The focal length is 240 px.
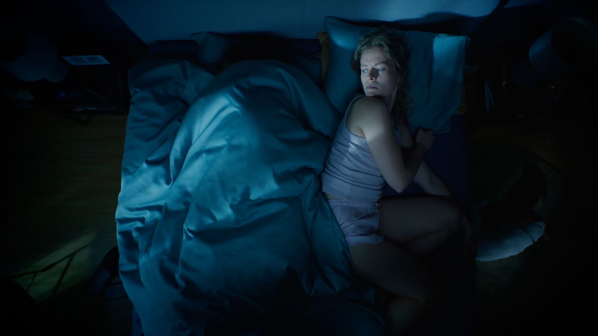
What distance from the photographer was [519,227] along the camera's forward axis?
1339mm

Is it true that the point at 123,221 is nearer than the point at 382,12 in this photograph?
Yes

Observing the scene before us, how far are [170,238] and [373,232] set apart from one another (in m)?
0.85

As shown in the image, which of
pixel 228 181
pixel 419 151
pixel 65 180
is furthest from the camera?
pixel 65 180

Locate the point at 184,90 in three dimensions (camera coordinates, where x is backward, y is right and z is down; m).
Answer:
(-1.35, -0.63, -0.42)

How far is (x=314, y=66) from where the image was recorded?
1.42m

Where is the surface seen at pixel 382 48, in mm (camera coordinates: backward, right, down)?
(-1046, 357, -511)

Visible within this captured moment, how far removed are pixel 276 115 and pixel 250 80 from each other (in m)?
0.21

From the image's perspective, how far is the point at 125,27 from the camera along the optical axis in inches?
59.4

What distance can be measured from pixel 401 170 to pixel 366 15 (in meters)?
0.91

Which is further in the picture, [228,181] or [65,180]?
[65,180]

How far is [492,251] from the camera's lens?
1331 mm

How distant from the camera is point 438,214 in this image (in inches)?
45.3

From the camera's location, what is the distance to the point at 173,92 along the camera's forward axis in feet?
4.45

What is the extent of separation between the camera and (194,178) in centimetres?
100

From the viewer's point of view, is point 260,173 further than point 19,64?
No

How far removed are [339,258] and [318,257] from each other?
0.31 ft

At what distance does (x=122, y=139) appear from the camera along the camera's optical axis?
1.84m

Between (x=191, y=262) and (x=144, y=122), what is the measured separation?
80cm

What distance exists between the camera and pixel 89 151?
6.01 feet

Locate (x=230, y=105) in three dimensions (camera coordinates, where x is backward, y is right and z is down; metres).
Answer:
(-1.05, -0.29, -0.27)

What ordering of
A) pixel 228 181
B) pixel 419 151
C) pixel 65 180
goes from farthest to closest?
pixel 65 180 → pixel 419 151 → pixel 228 181

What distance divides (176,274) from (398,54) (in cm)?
128
